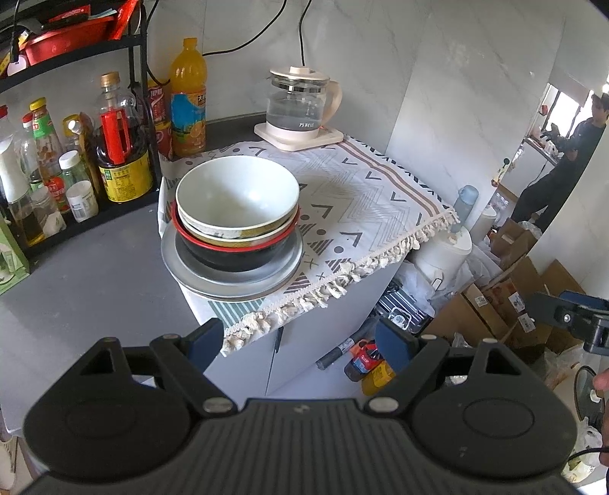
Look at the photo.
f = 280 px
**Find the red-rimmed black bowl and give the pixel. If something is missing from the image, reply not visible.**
(236, 252)

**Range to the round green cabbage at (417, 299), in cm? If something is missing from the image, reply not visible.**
not visible

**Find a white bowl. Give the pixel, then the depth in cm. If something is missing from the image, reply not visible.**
(238, 198), 40.3 centimeters

